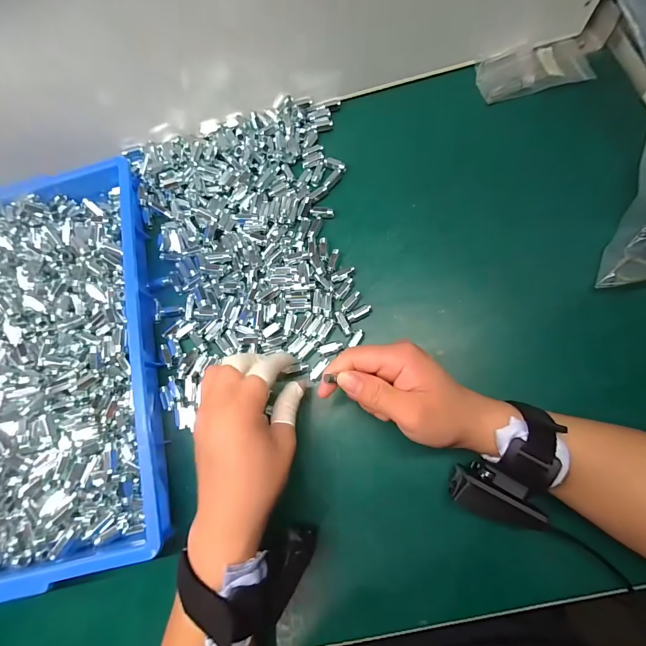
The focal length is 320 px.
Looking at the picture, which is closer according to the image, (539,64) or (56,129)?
(539,64)

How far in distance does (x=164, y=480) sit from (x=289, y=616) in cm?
16.9

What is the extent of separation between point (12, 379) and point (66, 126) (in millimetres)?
1391

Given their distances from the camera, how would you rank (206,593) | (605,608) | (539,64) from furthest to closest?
(539,64) → (605,608) → (206,593)

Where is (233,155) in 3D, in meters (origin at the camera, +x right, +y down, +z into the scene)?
(-0.113, -0.211, 0.408)

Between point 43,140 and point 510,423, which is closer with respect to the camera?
point 510,423

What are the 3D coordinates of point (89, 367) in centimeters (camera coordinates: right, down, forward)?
(-24.1, 4.6, 33.5)

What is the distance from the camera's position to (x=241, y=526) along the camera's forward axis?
226mm

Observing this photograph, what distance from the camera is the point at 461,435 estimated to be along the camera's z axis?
0.810ft

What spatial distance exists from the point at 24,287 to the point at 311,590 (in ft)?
1.44

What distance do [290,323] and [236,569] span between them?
0.21 meters

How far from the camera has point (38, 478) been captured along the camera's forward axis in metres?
0.31

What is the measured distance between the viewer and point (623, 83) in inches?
14.53

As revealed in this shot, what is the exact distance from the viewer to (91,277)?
1.184 feet

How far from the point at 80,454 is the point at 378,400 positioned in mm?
288

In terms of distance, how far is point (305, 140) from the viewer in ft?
1.33

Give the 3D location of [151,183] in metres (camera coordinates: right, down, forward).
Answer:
(-0.214, -0.173, 0.404)

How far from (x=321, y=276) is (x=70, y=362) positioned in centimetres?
27.4

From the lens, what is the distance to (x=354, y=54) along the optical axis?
1.404 feet

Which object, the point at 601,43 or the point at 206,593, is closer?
the point at 206,593

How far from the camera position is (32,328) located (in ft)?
1.17

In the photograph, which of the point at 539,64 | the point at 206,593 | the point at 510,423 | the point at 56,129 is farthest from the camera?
the point at 56,129

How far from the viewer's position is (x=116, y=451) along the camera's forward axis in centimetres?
31.3
